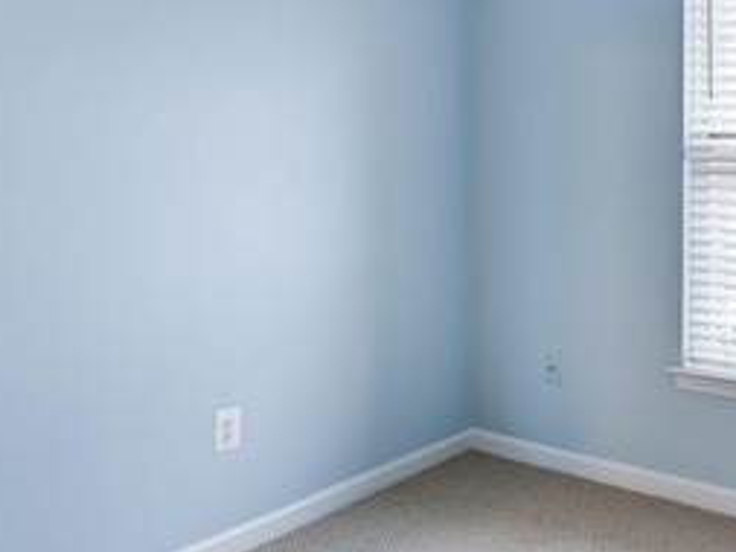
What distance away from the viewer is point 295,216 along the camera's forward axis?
9.65 ft

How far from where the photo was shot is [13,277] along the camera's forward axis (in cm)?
231

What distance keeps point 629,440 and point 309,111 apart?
158 centimetres

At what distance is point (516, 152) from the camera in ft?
11.1

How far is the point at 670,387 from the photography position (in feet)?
9.89

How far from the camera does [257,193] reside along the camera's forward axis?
2.82 metres

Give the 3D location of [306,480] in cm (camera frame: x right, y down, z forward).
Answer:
(-18, 64, 308)

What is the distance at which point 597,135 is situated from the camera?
10.2 ft

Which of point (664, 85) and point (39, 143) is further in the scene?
point (664, 85)

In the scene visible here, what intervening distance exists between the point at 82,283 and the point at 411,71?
1.42 m

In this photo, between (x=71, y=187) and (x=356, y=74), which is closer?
(x=71, y=187)

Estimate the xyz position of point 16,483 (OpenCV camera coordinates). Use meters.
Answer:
(-0.82, 0.48, 2.38)

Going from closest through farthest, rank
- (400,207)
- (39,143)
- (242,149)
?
(39,143) < (242,149) < (400,207)

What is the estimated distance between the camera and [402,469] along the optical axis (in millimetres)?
3392

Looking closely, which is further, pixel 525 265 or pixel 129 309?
pixel 525 265

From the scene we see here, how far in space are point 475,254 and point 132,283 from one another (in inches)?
58.0

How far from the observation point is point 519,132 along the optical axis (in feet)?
11.0

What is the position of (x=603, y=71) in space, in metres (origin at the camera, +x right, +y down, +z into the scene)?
(0.84, -0.73, 3.06)

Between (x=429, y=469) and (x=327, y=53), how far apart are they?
1579 mm

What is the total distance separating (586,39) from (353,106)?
0.87 meters

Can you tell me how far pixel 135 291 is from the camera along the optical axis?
2.55 m

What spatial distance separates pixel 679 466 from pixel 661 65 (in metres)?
1.36

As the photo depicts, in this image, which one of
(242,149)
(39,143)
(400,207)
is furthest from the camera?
(400,207)
